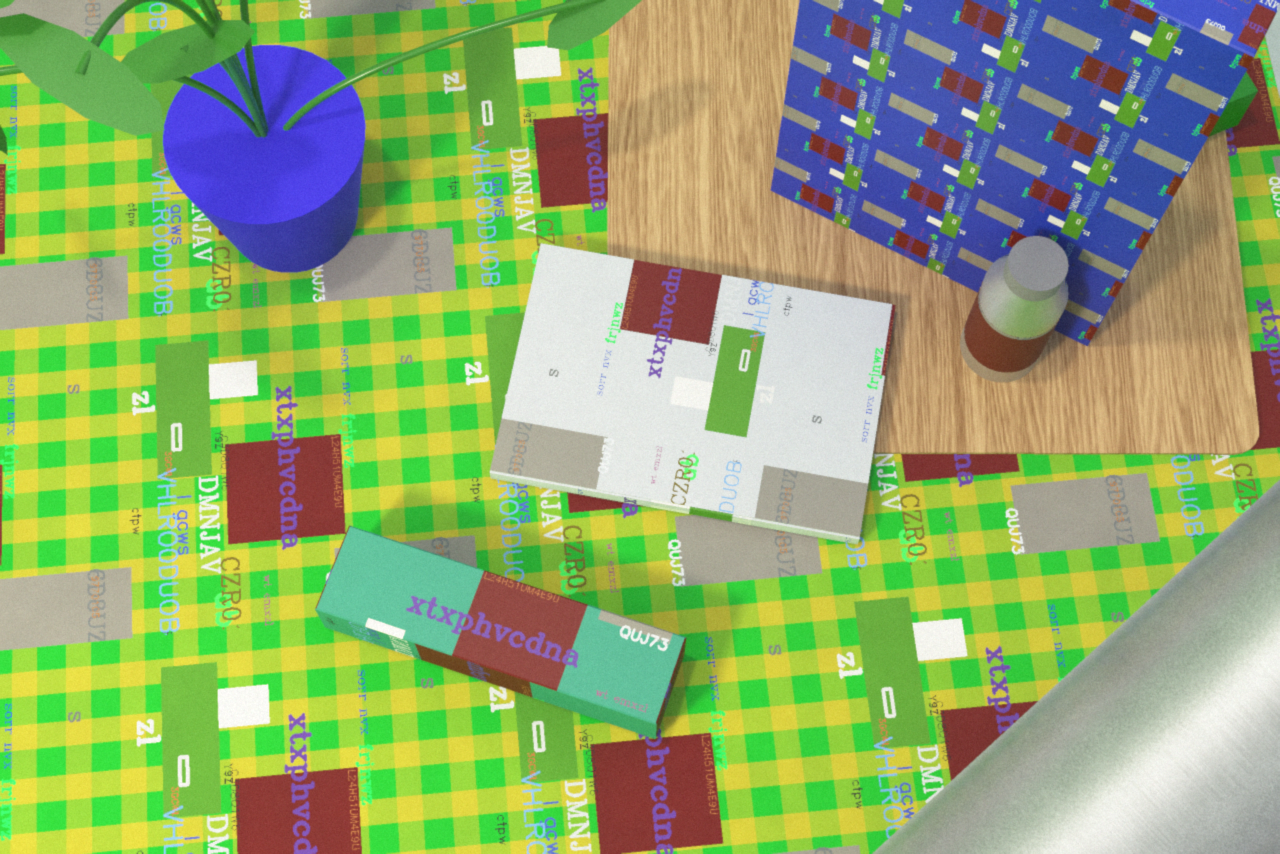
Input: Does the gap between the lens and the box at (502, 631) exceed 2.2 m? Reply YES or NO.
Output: NO
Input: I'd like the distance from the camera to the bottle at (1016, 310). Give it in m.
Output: I'd estimate 1.007 m.
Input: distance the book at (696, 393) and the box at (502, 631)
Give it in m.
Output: They're about 0.172 m apart.
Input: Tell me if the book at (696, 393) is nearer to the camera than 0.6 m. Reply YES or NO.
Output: NO
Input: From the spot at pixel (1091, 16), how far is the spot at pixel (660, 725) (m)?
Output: Around 0.416 m.
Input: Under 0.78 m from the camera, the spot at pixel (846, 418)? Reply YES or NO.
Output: NO
